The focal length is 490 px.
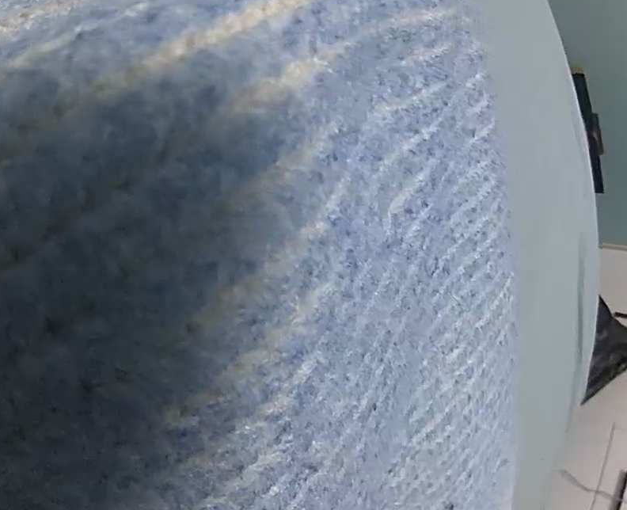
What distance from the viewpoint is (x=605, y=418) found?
1.326m

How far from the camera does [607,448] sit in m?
1.251

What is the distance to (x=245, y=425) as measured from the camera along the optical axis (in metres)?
0.070

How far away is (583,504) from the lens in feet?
3.818

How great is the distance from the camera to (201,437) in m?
0.066

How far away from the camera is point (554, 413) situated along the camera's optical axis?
612 mm

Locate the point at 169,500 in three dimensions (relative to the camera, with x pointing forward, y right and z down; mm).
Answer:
(64, -21, 36)

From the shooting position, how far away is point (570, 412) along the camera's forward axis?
2.475ft

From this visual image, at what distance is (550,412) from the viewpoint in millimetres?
585

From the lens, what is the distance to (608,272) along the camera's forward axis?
5.692ft
